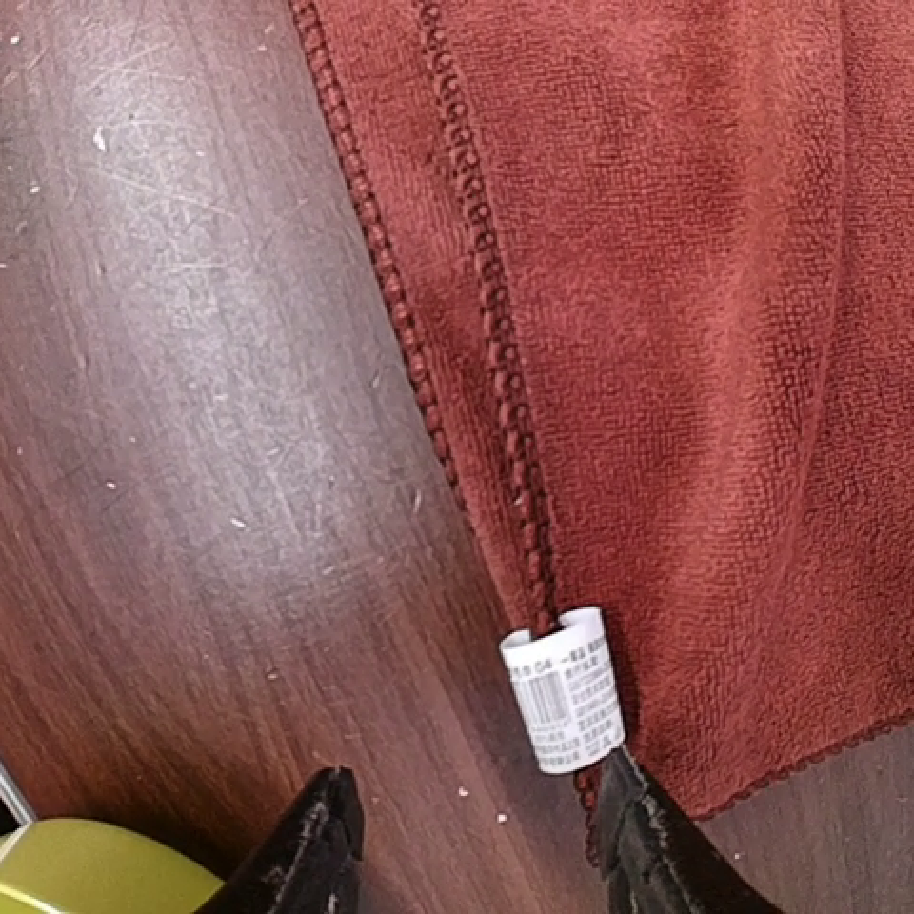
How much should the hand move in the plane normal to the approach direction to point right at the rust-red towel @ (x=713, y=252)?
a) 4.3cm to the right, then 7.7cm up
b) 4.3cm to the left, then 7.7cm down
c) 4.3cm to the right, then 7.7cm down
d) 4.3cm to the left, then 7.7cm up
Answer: a
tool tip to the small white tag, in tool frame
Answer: 1.4cm to the right, then 1.0cm up, then 1.6cm forward
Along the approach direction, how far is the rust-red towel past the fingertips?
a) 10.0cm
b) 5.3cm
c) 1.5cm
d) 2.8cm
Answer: b
